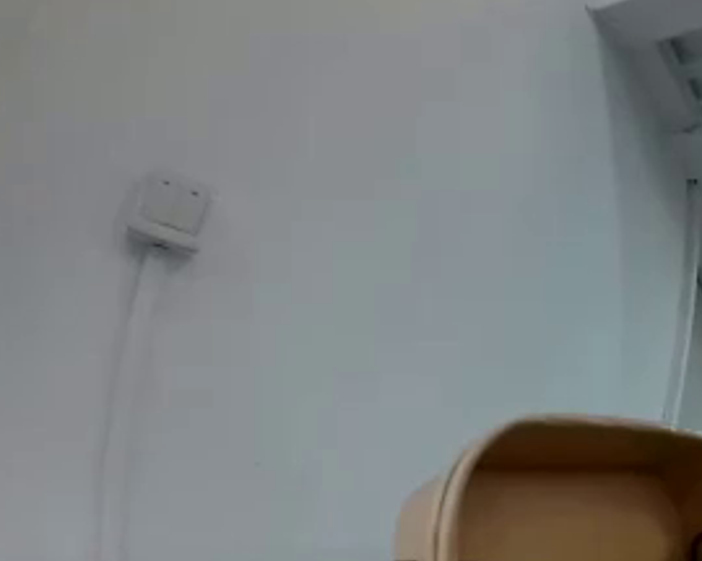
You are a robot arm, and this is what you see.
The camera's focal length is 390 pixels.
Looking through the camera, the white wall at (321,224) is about 56.4cm away.
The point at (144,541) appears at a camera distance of 39.9cm.
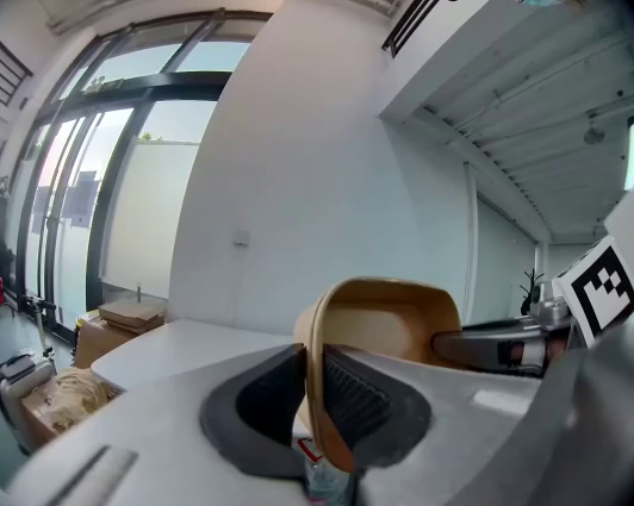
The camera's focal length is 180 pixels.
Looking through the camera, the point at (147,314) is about 61.0cm away.
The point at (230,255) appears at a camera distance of 89.4cm.
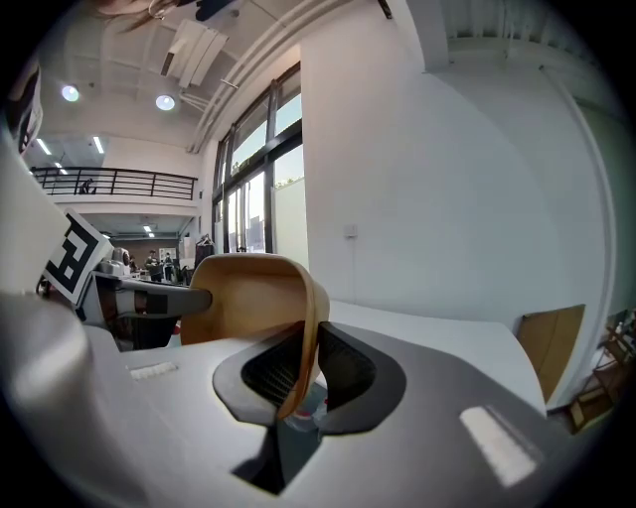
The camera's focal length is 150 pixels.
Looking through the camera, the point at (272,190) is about 196.0cm away.
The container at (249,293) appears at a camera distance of 15.4cm.
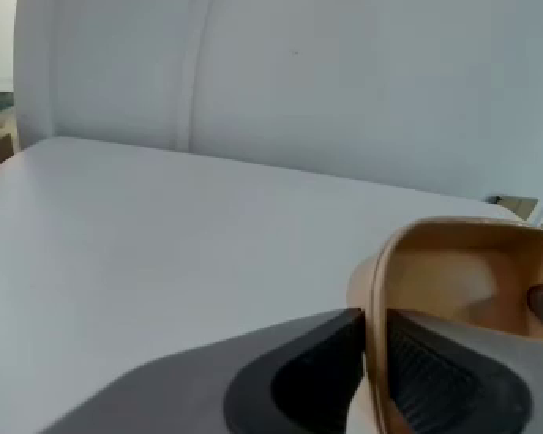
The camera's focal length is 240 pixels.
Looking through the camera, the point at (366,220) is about 35.9cm away.
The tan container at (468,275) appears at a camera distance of 12.2cm.
